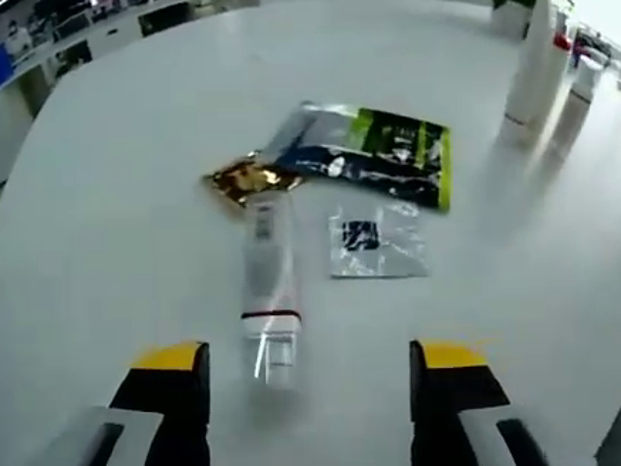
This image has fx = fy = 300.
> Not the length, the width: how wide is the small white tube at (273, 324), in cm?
2.4 cm.
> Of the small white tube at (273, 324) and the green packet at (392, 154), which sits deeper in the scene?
The green packet.
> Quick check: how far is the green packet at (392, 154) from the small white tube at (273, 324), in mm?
178 mm.
